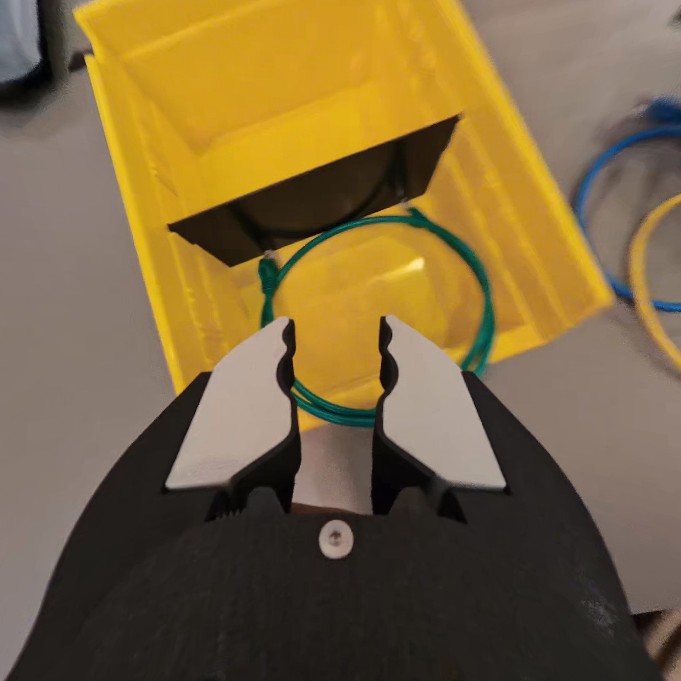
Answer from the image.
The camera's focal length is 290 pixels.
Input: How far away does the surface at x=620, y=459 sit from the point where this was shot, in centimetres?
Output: Around 21.5 centimeters
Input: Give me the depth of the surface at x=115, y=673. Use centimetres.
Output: Around 3.6 centimeters
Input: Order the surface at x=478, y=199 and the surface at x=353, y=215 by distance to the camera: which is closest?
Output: The surface at x=478, y=199
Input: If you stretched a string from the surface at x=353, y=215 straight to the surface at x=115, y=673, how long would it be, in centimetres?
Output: Around 25.6 centimeters
